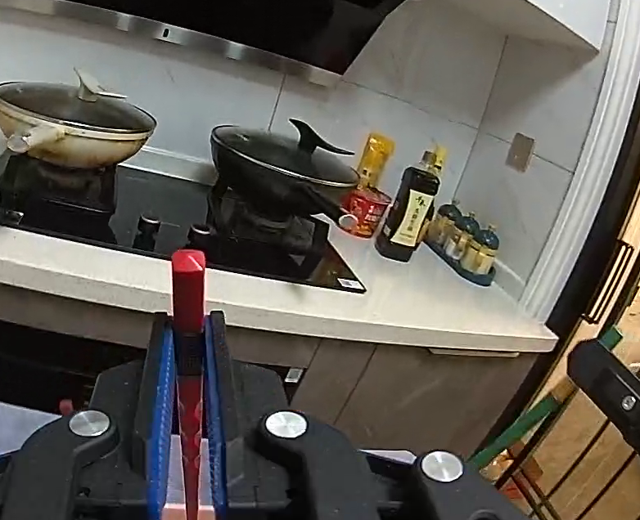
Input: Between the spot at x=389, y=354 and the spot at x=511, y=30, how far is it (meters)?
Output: Around 0.994 meters, point to point.
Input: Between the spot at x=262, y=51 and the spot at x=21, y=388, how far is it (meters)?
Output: Around 0.886 meters, point to point.
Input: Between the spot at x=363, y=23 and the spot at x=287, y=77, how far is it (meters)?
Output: Around 0.254 meters, point to point.
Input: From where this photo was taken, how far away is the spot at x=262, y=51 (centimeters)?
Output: I'd estimate 109.3 centimeters.
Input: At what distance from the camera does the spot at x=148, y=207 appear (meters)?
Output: 0.946 meters or so.
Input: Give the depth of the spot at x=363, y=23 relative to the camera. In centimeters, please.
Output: Looks like 105.0 centimeters.
